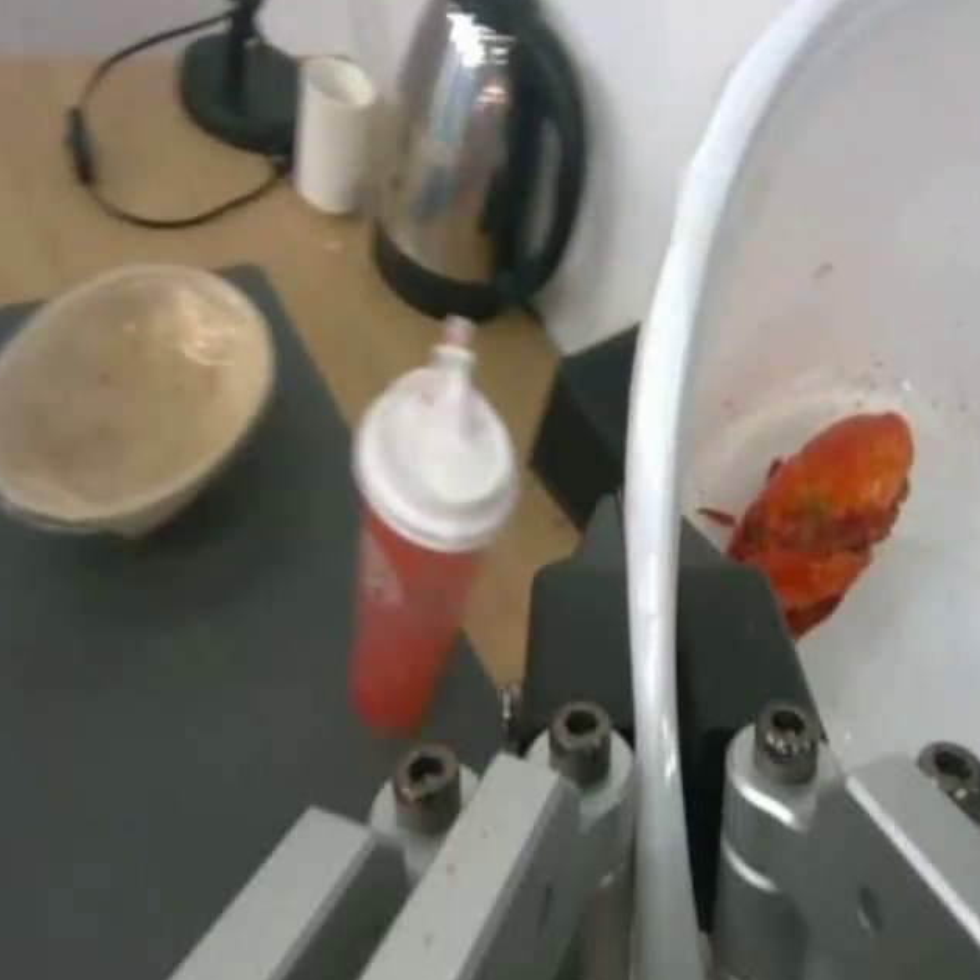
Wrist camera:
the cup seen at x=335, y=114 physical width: 0.07 meters
